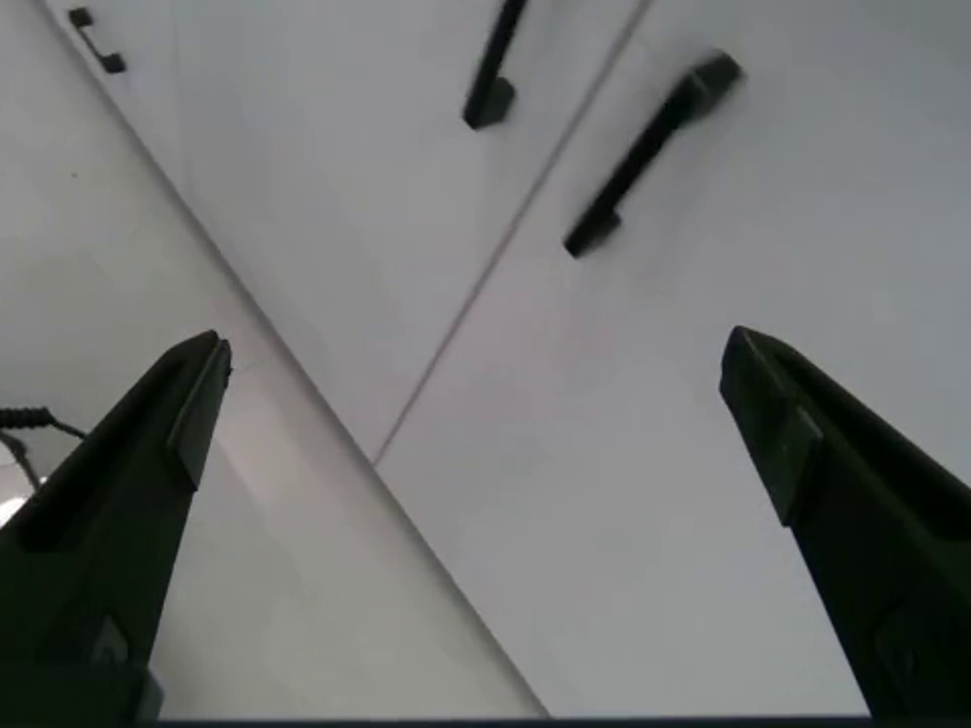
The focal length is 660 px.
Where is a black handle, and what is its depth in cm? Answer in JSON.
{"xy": [702, 89], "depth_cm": 22.1}
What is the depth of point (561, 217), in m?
0.331
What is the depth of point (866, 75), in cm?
19.6
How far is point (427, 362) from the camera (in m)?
0.539
